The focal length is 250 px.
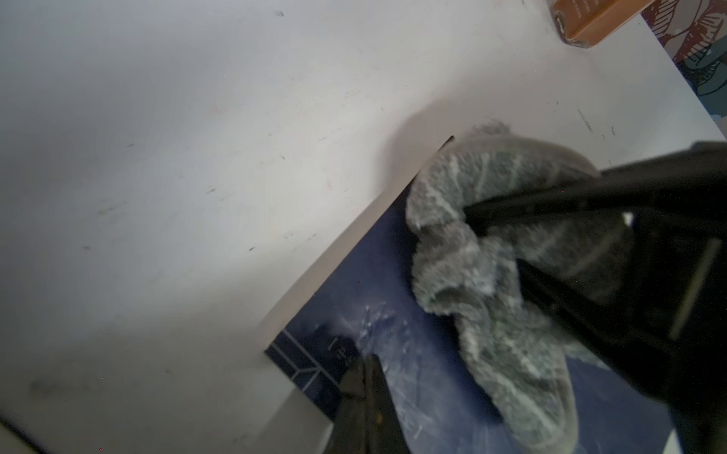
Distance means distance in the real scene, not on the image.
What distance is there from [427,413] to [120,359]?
0.375 feet

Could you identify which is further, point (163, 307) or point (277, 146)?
point (277, 146)

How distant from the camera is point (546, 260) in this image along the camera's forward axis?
4.06 inches

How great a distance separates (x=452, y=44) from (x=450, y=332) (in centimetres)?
16.8

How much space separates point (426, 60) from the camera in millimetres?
155

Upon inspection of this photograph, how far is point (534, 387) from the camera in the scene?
10.9 cm

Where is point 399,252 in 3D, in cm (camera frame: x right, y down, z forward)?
(1.7, 1.2, 11.6)

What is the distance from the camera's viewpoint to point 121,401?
0.08m

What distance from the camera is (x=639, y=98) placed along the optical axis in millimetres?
249

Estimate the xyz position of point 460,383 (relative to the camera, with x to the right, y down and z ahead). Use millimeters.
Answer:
(45, 68, 116)

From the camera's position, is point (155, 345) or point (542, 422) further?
point (542, 422)

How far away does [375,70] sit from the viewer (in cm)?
13.8

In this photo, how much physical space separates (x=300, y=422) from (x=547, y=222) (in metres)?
0.12

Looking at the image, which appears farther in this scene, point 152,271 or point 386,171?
point 386,171

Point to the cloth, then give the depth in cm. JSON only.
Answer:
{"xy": [492, 314], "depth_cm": 11.0}

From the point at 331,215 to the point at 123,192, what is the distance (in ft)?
0.25

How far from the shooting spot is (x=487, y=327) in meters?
0.11

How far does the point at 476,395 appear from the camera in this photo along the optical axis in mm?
118
